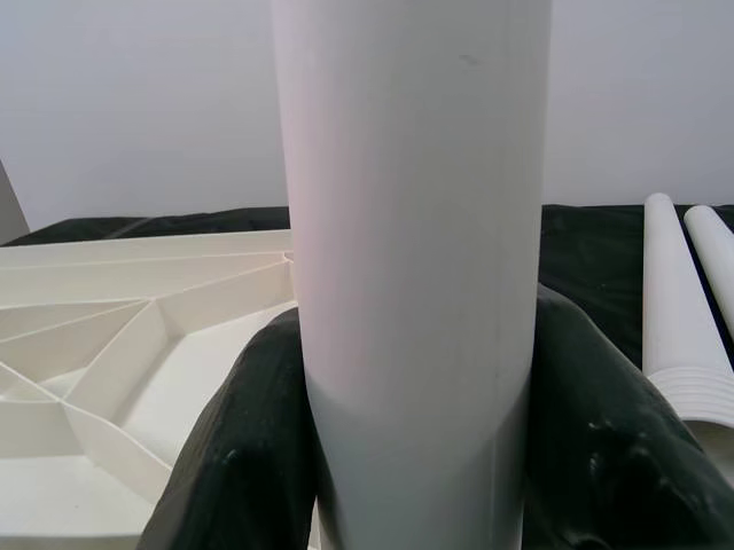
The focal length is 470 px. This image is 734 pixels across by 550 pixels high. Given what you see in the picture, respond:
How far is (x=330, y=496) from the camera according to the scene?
70 mm

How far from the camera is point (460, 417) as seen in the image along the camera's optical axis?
61mm

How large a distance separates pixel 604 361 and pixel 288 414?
43mm

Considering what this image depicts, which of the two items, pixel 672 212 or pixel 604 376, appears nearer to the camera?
pixel 604 376

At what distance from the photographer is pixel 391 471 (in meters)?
0.063

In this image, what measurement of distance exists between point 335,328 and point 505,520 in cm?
4.1

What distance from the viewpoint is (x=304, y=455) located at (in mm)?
66

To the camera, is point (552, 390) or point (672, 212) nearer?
point (552, 390)

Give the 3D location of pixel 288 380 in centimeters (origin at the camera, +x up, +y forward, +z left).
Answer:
(-1.5, 6.4, 1.1)

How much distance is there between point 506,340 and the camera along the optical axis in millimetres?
61

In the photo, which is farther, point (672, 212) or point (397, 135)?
point (672, 212)

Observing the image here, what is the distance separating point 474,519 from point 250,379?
0.038 metres

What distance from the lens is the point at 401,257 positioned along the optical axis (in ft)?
0.184

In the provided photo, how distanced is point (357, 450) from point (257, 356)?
0.064 feet

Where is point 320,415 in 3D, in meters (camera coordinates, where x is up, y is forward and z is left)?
(-0.021, 0.066, 0.007)

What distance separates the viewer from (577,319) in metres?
0.070

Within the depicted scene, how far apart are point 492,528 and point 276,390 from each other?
39 mm

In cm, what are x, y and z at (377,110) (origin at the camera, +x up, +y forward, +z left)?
(1.8, 5.4, -0.1)

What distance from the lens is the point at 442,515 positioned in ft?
0.214

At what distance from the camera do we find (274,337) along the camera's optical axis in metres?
0.072
